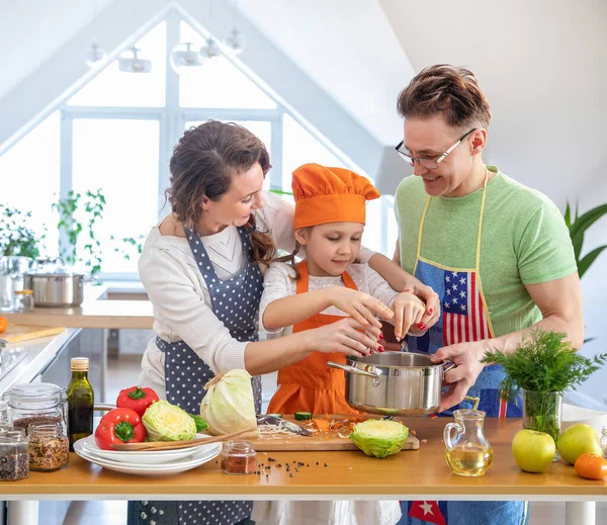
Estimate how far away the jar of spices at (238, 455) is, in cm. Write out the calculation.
Opposite edges: (220, 457), (256, 457)
Physical span ≈ 7.6 cm
Span in the image = 256 − 220 = 36 px
Focal length ≈ 820 px
Distance from the camera = focal length × physical span ÷ span in the image = 820 × 7.6 ÷ 36 = 173.1 cm
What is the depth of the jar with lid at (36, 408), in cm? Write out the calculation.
Opposite edges: (8, 406), (66, 407)
Physical span ≈ 12.5 cm
Span in the image = √((66 − 8)² + (407 − 406)²) = 58 px
Distance from the camera = focal length × physical span ÷ span in the image = 820 × 12.5 ÷ 58 = 176.7 cm
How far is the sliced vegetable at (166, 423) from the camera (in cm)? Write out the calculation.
Opposite edges: (141, 420), (194, 420)
Physical span ≈ 11.5 cm
Span in the image = 194 − 141 = 53 px
Distance from the camera = focal length × physical span ÷ span in the image = 820 × 11.5 ÷ 53 = 177.9 cm
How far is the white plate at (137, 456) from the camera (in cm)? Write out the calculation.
Opposite edges: (74, 444), (204, 454)
Physical span ≈ 26.9 cm
Span in the image = √((204 − 74)² + (454 − 444)²) = 130 px
Distance from the camera = focal length × physical span ÷ span in the image = 820 × 26.9 ÷ 130 = 169.7 cm
